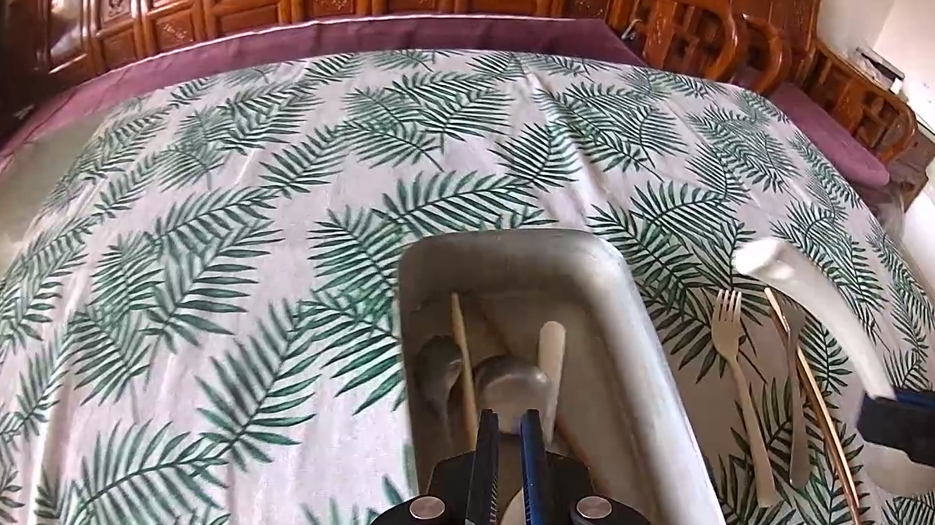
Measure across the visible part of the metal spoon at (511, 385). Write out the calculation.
Real size ≈ 3.5 cm
Edge pixels: (488, 408), (534, 365)
Size in pixels = sqrt((534 - 488)^2 + (408 - 365)^2) = 63 px
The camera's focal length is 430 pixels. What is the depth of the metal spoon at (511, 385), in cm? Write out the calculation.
Depth = focal length * real size / size in pixels = 430 * 3.5 / 63 = 23.9 cm
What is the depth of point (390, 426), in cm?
21.4
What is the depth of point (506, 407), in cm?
22.4
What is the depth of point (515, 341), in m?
0.251
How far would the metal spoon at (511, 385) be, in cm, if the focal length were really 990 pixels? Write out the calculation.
Depth = focal length * real size / size in pixels = 990 * 3.5 / 63 = 55.0 cm
